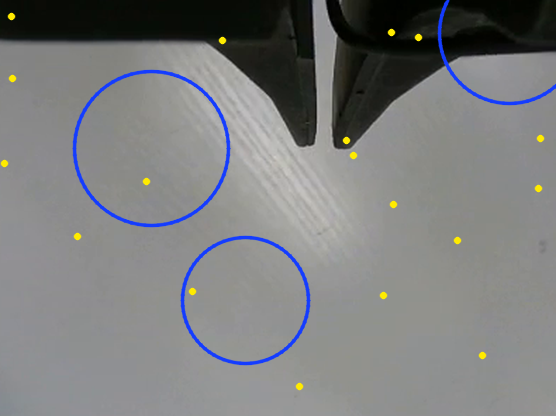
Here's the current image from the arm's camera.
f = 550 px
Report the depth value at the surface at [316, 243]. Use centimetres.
30.5 cm
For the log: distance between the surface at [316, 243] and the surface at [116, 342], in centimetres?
12.2 cm
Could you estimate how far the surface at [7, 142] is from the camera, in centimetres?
25.8 cm
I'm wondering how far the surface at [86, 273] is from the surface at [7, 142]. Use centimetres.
7.5 cm
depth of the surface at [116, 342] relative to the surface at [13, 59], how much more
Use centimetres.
6.0 cm
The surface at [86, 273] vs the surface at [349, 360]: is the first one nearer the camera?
yes
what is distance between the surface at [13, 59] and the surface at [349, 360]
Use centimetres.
24.4 cm
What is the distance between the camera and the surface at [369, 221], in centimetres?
30.5 cm
